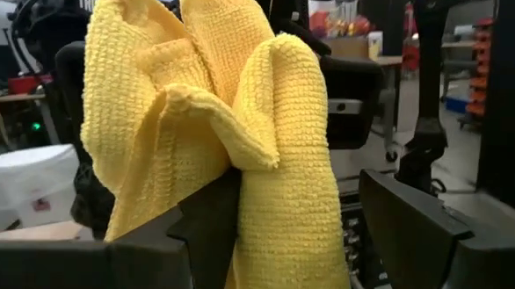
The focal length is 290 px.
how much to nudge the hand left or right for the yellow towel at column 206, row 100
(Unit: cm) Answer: Just about 3.1 cm left.
